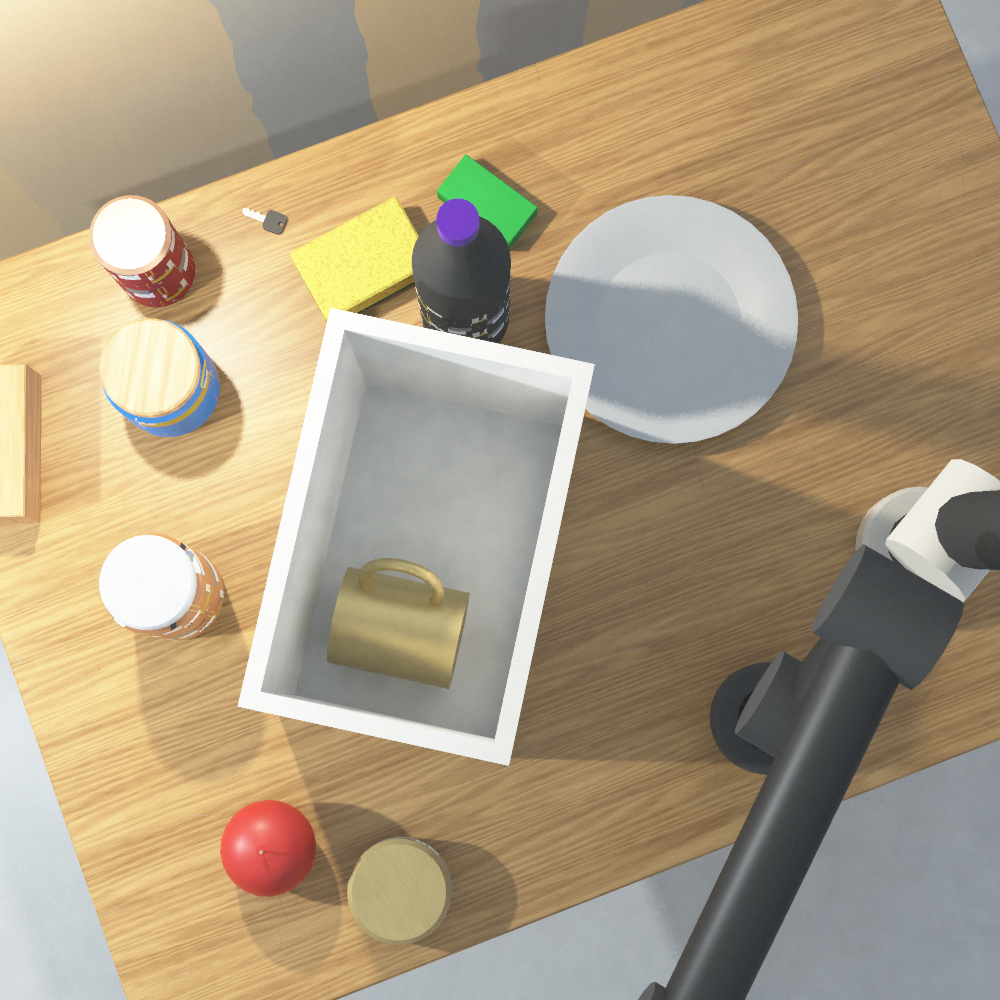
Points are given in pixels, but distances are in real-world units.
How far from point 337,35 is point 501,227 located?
9.82 inches

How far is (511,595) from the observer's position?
1501mm

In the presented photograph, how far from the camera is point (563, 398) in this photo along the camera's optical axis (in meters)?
1.391

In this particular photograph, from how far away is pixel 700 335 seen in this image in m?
1.527

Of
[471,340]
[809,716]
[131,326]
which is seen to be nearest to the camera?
[809,716]

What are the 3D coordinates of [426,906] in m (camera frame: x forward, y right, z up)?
(1.438, -0.060, -0.331)

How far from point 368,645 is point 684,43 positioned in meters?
0.603

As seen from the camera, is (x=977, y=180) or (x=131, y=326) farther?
(x=977, y=180)

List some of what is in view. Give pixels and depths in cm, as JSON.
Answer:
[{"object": "block", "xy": [489, 198], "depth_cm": 152.1}, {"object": "plate", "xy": [673, 317], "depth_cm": 152.9}]

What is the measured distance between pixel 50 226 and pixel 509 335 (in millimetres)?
547

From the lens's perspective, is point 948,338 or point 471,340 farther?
point 948,338

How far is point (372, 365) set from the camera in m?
1.428

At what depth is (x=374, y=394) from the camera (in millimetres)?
1521

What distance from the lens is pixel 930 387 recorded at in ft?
5.006

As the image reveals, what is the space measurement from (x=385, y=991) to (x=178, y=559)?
89.1 cm

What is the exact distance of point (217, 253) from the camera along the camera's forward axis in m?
1.539

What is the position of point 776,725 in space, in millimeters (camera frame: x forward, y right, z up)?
(1264, 198, -161)

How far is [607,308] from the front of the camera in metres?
1.530
